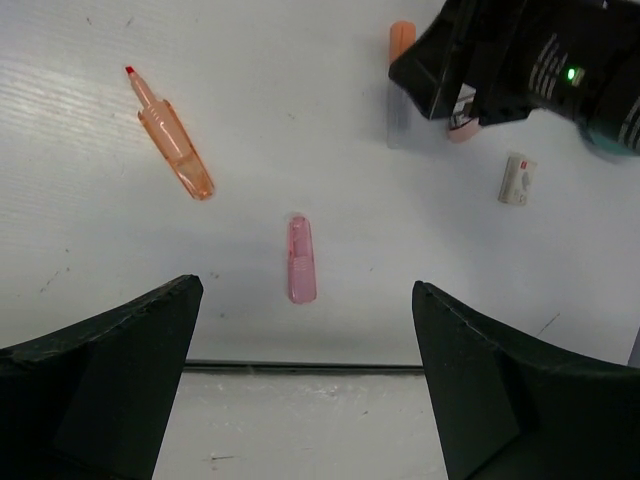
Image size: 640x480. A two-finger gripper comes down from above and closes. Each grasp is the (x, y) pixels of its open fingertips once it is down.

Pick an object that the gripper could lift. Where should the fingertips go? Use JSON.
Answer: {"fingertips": [[277, 264], [322, 259]]}

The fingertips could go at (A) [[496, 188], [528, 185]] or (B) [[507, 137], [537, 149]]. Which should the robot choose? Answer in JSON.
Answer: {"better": "A", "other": "misses"}

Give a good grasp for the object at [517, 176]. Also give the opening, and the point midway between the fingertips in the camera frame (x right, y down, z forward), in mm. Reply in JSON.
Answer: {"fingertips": [[491, 180], [534, 183]], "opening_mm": 73, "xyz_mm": [235, -75, 473]}

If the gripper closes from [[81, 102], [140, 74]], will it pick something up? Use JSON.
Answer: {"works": false, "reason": "slips"}

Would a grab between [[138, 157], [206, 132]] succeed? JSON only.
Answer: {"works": true}

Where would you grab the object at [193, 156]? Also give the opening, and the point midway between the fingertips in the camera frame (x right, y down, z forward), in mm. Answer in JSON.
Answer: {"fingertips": [[142, 152], [196, 126]], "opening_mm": 48, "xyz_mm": [-123, -86, 321]}

